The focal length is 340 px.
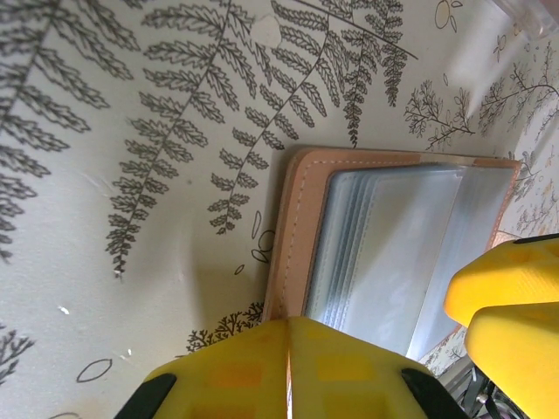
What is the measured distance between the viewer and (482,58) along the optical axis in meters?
0.130

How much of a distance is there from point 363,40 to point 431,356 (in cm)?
20.4

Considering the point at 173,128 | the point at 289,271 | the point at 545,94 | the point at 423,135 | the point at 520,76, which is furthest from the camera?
the point at 545,94

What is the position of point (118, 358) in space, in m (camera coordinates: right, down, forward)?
(-0.034, 0.031, 0.070)

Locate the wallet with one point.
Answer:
[295, 236]

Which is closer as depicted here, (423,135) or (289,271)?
(289,271)

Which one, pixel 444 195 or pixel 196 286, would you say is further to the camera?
pixel 444 195

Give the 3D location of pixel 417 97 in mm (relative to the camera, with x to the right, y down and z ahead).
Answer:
(43, -36, 109)

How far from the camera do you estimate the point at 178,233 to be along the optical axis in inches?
2.73

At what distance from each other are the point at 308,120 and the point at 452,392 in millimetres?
318

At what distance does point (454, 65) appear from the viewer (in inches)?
4.65

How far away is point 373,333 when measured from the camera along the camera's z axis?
124 millimetres

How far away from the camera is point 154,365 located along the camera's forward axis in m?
0.076

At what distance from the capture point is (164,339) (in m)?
0.076

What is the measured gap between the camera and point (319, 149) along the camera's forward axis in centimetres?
8.1

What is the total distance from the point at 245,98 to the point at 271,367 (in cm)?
5.4

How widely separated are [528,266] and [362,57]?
0.087 meters

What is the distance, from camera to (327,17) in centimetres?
7.6
